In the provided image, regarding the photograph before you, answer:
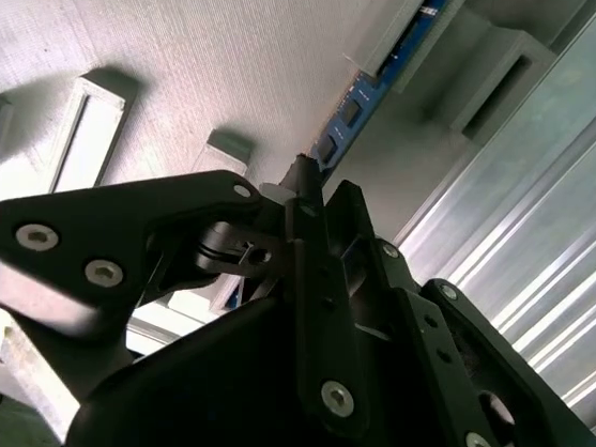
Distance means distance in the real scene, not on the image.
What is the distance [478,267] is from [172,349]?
171 mm

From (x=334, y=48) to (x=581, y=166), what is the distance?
4.68 inches

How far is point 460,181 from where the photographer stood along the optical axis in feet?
0.594

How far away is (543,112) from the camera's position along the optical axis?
0.553ft

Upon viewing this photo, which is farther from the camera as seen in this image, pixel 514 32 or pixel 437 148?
pixel 437 148

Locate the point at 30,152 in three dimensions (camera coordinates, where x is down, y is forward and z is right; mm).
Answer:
(-28, 162, -104)

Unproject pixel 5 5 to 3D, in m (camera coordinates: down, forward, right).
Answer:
(-0.072, 0.136, -0.097)

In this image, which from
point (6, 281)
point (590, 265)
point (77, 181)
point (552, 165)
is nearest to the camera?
point (6, 281)

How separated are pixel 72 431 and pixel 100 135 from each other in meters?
0.120

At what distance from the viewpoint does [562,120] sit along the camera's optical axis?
0.170 metres

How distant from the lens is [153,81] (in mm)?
150

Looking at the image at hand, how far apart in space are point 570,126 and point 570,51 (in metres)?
0.030

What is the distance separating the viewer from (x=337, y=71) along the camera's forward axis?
0.152 meters

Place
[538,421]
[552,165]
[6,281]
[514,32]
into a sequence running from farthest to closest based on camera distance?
[552,165] > [514,32] > [538,421] > [6,281]

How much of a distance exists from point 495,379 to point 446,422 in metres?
0.037

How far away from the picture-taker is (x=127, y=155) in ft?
0.536

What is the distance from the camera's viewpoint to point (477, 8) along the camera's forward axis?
14.4 cm

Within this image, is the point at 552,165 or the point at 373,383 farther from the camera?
the point at 552,165

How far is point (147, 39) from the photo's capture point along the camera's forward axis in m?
0.143

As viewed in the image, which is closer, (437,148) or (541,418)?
(541,418)

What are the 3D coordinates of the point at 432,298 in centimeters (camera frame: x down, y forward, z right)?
(2.1, 12.0, 3.8)

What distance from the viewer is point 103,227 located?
0.264 feet

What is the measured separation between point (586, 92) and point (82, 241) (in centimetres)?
18.5
